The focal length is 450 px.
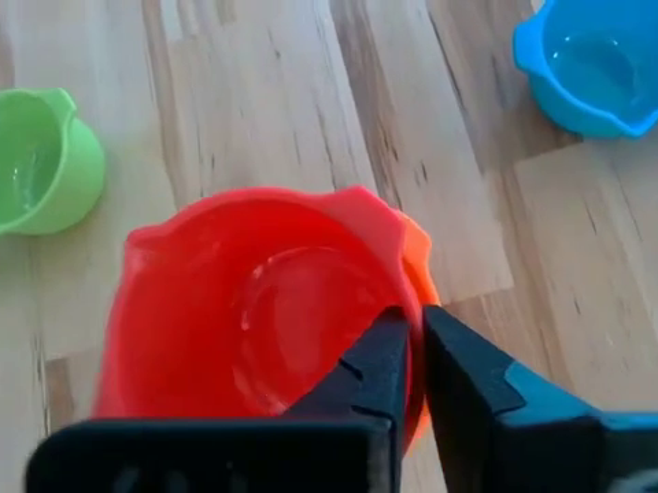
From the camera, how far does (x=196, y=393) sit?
0.421 ft

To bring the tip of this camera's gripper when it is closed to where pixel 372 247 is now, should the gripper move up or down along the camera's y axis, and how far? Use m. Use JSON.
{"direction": "up", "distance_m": 0.019}

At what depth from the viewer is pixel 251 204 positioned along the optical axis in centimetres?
11.4

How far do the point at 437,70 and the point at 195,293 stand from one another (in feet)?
0.47

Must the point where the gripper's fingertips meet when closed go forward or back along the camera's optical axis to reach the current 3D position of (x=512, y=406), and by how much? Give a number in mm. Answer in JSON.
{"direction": "back", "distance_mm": 49}

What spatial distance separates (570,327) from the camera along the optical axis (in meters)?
0.16

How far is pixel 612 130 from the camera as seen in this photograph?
0.15 meters

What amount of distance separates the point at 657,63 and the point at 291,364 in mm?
173

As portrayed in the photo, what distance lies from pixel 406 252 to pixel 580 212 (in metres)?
0.11

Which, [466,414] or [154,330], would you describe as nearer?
[466,414]

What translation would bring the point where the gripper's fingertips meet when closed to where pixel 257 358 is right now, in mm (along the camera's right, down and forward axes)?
(-43, 16, 32)

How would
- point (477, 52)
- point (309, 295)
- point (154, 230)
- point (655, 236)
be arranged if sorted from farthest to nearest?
point (477, 52) → point (655, 236) → point (309, 295) → point (154, 230)

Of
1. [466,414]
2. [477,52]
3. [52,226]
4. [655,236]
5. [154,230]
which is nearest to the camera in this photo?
[466,414]

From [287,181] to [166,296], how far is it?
98mm

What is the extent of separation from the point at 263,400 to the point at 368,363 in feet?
0.24

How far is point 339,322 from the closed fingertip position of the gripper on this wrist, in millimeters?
33

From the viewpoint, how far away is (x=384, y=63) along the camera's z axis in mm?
205

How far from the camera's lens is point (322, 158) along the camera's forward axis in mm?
206

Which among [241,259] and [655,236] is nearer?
[241,259]

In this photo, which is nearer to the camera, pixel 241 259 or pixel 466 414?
pixel 466 414

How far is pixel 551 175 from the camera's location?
0.17 meters

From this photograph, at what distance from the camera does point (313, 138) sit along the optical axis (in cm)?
20.9

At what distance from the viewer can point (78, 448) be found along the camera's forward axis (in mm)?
36

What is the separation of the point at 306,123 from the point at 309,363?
0.12 m

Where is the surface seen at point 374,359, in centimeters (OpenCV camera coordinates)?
(0.8, 1.9, 7.4)

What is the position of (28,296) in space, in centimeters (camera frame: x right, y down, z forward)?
(-15.0, 2.5, 23.8)

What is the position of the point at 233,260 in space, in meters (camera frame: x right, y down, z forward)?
(-0.027, 0.004, 0.132)
